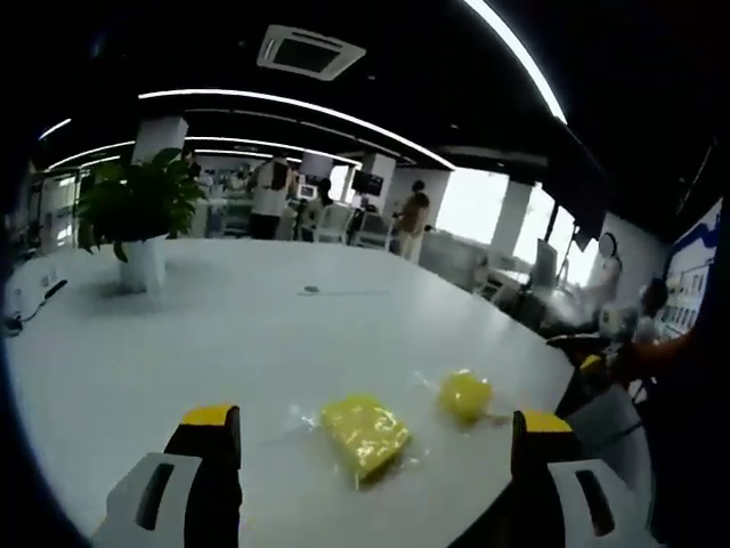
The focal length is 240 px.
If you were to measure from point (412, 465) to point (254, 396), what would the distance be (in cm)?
20.9

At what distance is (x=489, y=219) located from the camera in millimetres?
4469

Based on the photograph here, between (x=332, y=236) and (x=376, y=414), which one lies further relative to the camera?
(x=332, y=236)

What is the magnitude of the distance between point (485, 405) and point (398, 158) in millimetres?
6799

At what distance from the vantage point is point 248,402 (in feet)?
0.81

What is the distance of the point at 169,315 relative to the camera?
324 mm

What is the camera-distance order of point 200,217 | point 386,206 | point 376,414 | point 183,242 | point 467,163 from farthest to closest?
point 386,206
point 467,163
point 200,217
point 183,242
point 376,414

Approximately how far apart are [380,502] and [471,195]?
18.424ft

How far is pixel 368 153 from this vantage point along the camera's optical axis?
5921 mm

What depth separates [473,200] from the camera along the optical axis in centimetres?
473.2

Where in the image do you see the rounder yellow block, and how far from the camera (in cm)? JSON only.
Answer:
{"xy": [464, 395], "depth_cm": 31.5}

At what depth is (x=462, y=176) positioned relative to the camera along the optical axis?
489.6 cm

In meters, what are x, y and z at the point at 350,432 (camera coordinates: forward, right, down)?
(0.223, -0.027, 0.140)

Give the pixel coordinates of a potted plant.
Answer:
[136, 212]

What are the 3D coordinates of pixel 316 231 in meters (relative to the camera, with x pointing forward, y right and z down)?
(2.624, -0.689, -0.753)

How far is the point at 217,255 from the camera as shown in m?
0.66

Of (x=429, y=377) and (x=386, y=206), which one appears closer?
(x=429, y=377)

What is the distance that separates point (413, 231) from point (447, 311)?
9.920 ft

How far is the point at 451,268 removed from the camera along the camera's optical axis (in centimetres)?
162.8
